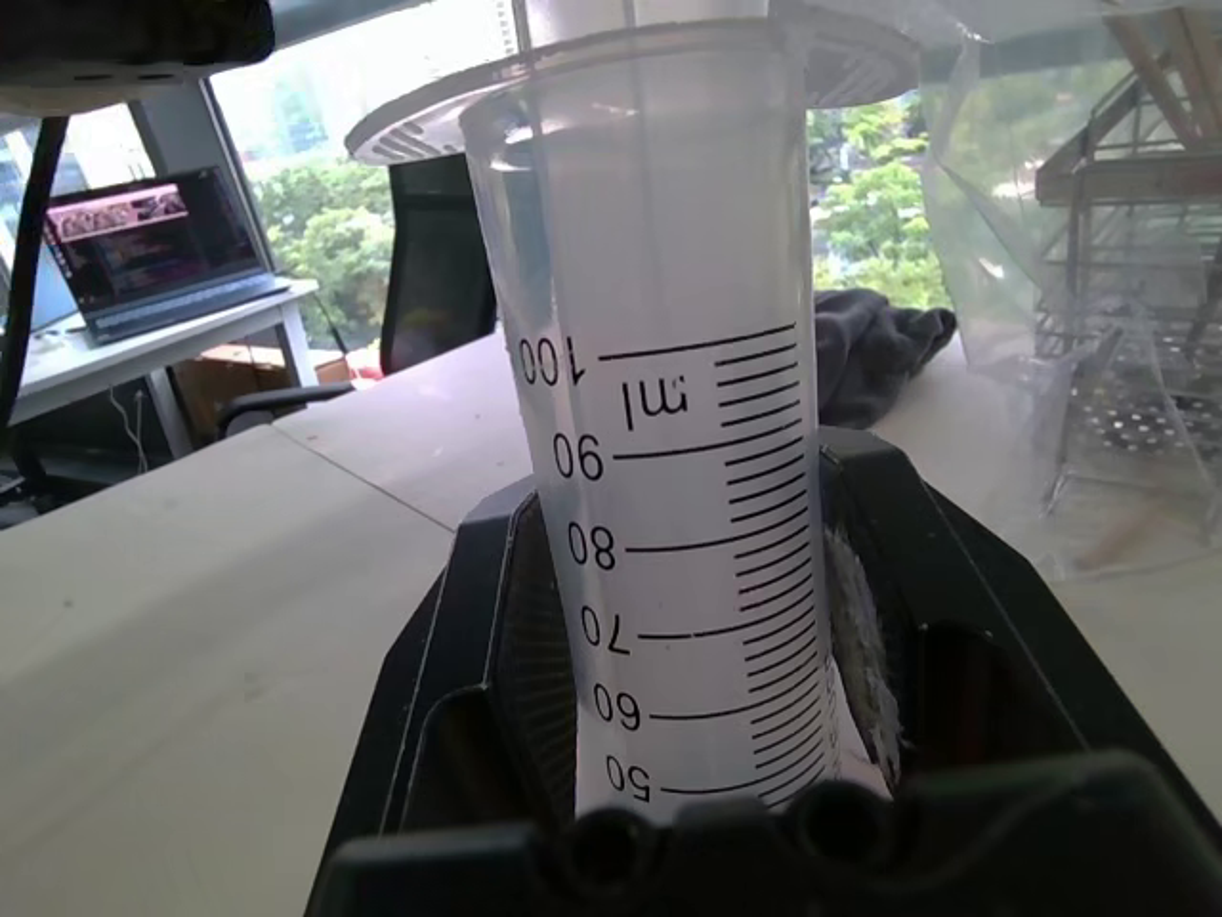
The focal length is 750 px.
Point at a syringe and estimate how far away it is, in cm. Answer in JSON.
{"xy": [669, 423], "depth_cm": 7.5}
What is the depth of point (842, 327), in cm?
44.8
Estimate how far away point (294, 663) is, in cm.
30.8
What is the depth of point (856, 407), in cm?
42.5
